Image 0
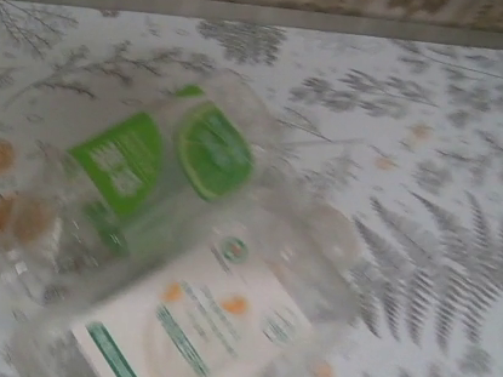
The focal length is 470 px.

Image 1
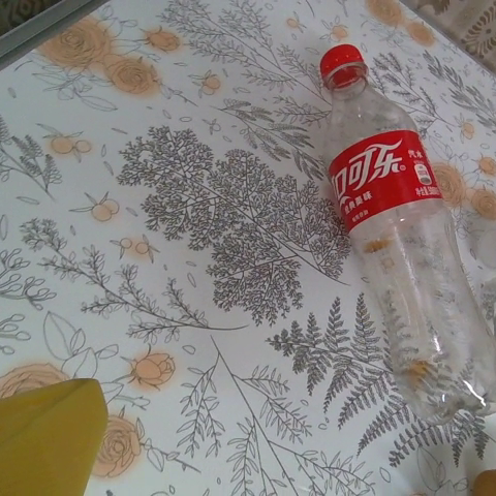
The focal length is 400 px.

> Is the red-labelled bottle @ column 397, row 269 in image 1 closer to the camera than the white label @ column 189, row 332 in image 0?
No.
